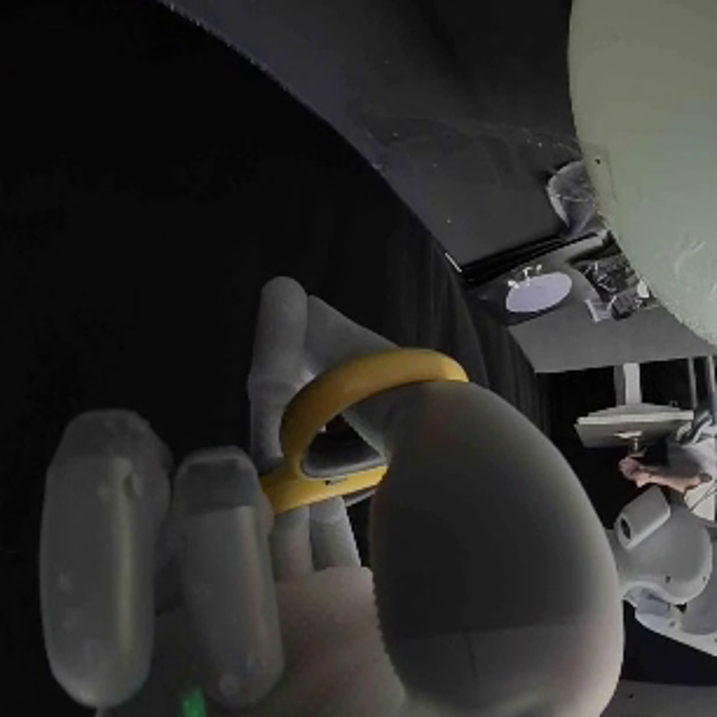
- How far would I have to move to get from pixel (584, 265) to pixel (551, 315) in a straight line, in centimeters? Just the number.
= 16
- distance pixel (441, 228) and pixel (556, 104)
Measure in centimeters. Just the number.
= 17
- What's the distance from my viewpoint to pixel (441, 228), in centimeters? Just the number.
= 34
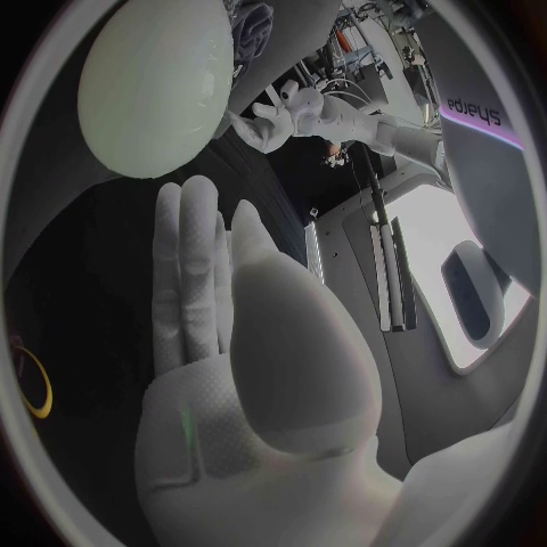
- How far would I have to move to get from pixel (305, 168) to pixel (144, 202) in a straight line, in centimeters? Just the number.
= 256
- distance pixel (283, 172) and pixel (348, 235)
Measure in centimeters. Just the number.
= 145
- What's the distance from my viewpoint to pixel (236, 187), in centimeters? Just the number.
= 127
